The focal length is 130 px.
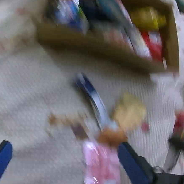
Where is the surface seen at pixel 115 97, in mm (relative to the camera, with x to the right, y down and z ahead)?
(41, 8, 229)

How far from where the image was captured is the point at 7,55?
6.92 inches

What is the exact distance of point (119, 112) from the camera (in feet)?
0.693

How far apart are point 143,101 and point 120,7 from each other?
181 mm

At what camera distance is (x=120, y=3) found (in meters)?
0.195

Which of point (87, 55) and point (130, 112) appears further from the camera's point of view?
point (87, 55)

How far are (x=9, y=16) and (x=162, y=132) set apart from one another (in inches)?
16.70

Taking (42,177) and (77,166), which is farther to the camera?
(77,166)

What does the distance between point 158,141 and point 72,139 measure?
0.184 m

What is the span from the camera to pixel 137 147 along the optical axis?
21.3 cm

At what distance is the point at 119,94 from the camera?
0.236 m

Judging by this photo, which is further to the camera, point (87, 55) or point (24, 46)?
point (87, 55)

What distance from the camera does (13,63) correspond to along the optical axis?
177 mm

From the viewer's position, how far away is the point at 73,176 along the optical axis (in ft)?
0.502

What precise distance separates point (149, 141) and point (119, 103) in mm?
101

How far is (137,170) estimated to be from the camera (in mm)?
72

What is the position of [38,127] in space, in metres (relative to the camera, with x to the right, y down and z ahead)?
(-0.071, 0.047, 0.161)
